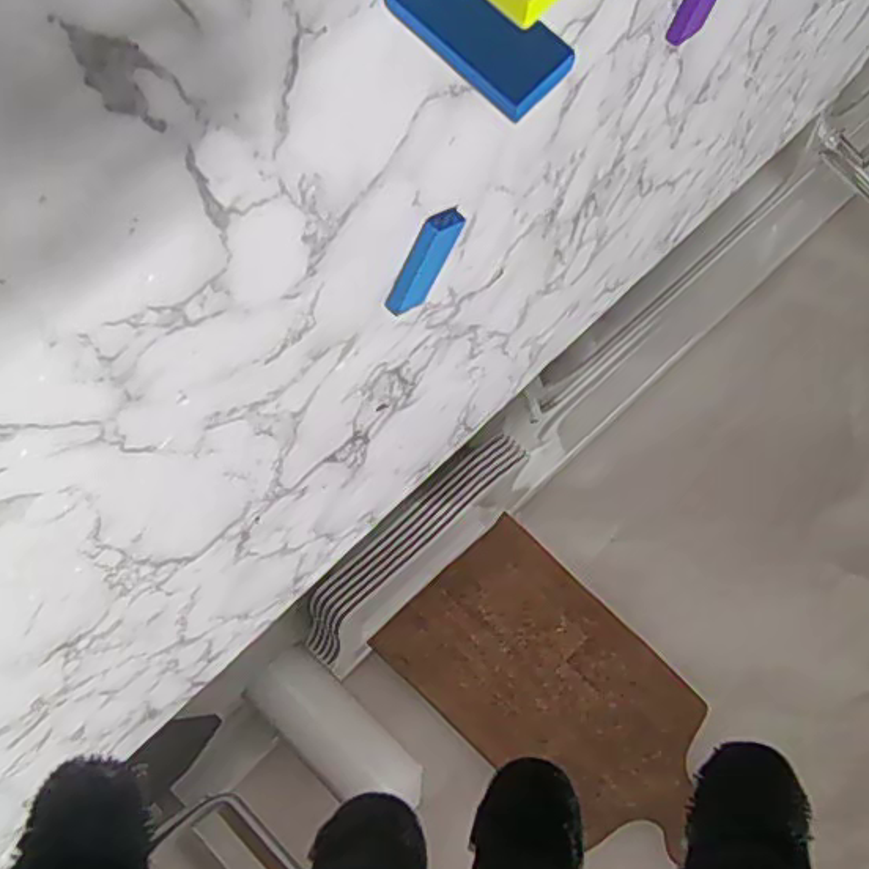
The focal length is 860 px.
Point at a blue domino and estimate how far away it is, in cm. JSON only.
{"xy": [443, 227], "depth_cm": 31.9}
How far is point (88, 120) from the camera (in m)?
0.160
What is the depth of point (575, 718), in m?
0.751
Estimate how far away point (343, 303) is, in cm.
30.6
